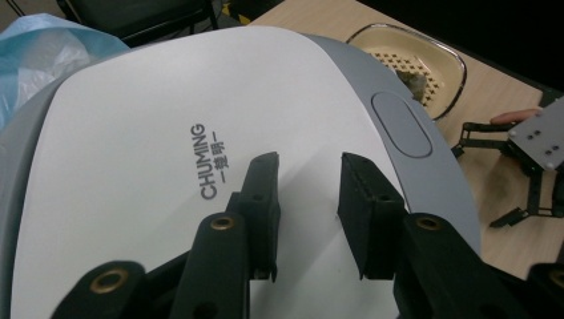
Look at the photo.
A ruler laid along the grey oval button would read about 4.0 centimeters.
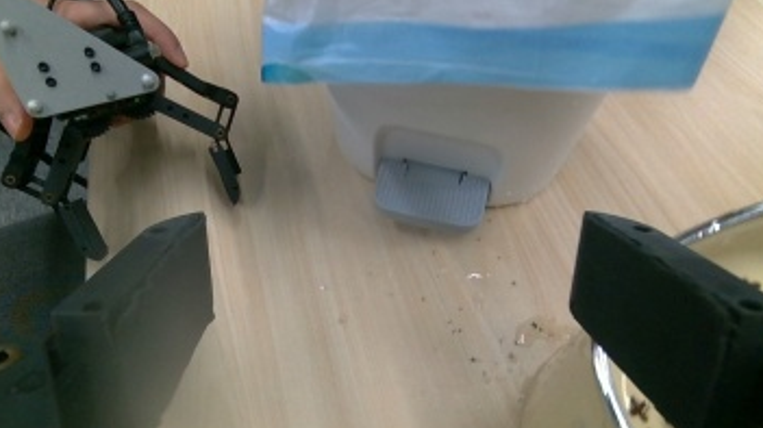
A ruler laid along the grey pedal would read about 6.7 centimeters.
